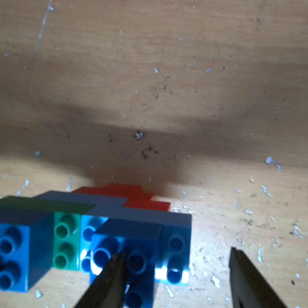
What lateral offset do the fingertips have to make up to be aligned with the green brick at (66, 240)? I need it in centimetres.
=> left 5.8 cm
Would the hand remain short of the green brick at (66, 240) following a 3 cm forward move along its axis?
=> no
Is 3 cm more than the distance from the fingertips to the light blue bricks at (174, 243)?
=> yes
